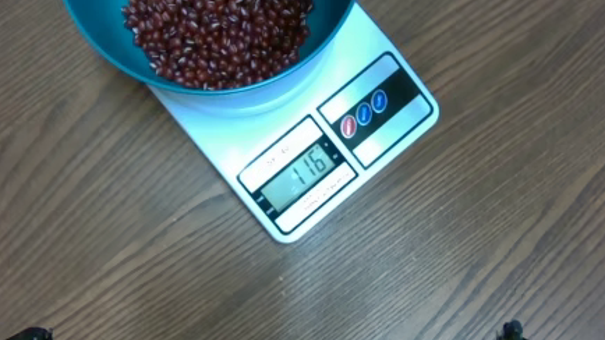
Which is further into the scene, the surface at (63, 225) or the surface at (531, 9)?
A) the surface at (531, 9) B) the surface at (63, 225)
A)
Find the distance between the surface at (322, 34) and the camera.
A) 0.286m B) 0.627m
A)
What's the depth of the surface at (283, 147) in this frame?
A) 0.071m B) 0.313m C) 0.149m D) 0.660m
B)
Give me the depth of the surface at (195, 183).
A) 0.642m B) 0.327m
B)
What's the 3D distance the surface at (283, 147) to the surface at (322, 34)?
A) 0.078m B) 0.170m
A)
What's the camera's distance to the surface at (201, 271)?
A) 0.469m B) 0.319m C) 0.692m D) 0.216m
B)
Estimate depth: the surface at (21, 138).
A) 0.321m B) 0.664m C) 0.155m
A)
